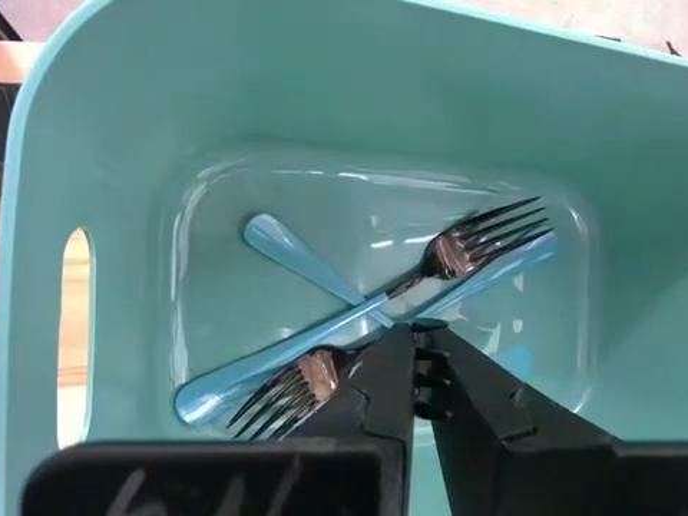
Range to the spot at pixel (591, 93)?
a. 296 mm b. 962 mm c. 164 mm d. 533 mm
c. 164 mm
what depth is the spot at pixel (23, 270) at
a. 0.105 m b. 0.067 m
a. 0.105 m
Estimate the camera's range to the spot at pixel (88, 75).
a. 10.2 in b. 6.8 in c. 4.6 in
c. 4.6 in
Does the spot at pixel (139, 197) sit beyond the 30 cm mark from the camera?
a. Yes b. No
b. No
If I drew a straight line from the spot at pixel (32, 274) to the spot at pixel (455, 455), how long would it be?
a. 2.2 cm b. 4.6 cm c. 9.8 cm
c. 9.8 cm
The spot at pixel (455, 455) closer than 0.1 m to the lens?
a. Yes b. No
a. Yes
